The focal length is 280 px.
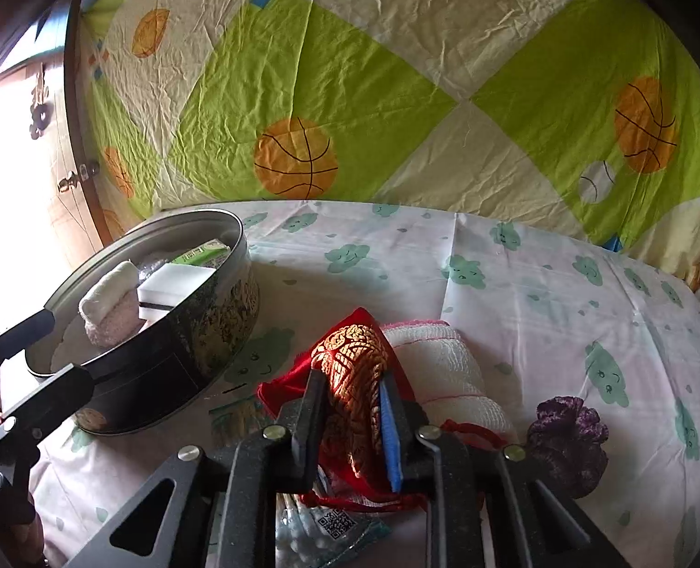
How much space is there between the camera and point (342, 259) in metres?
0.300

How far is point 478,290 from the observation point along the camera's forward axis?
237 mm

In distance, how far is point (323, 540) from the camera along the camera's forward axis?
0.075 meters

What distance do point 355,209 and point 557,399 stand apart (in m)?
0.360

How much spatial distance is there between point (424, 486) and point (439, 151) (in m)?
0.383

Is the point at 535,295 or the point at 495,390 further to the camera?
the point at 535,295

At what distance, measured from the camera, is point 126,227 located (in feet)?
2.348

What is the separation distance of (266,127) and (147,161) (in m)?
0.354

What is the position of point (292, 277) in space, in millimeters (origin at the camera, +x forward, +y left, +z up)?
(280, 58, 7)

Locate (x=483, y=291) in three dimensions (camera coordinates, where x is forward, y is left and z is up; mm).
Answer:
(235, -120, -6)

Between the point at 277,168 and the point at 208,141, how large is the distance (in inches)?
6.03

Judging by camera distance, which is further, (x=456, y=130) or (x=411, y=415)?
(x=456, y=130)

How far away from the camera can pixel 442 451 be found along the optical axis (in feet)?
0.212

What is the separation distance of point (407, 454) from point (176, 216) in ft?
1.184

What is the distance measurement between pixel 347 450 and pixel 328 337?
0.055 meters

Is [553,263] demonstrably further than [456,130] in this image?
No

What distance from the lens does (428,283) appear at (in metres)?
0.254

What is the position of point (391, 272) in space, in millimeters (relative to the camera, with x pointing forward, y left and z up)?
(272, -40, 11)

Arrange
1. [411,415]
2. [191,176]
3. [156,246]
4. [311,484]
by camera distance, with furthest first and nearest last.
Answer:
[191,176]
[156,246]
[411,415]
[311,484]

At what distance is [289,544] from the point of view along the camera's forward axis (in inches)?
2.88

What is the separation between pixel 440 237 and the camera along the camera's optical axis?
0.326 m

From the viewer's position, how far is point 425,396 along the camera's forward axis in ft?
0.419

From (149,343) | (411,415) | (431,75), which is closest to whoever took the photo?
(411,415)
